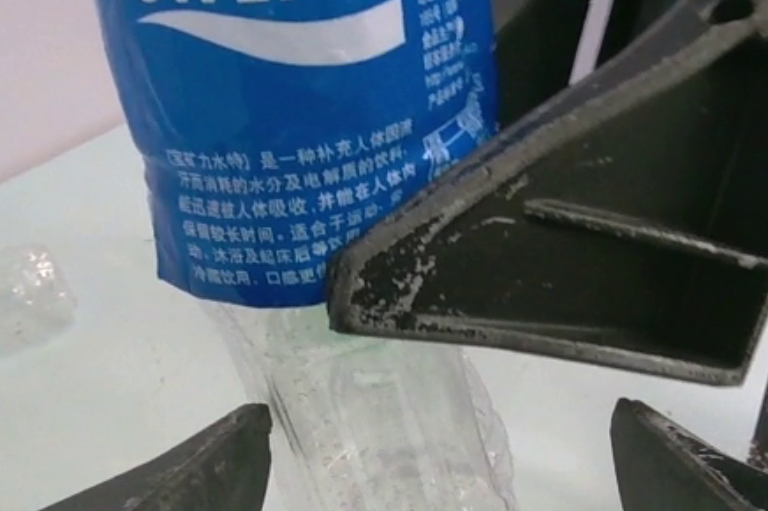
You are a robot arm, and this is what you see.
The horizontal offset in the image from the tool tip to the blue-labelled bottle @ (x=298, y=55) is 0.7 inches left.
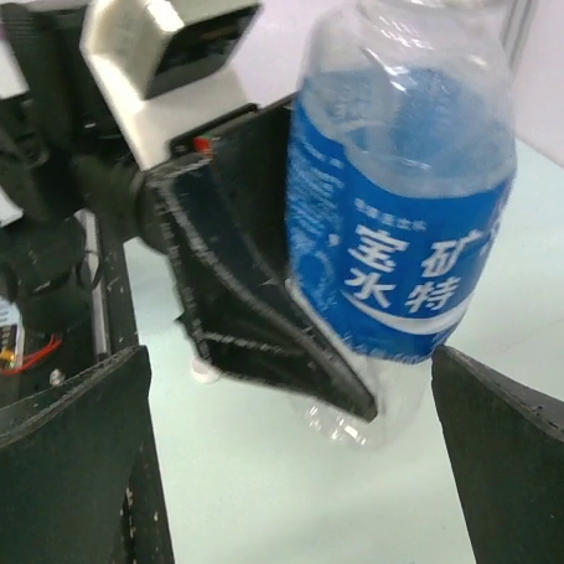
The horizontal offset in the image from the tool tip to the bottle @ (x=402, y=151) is 1.0 inches right.
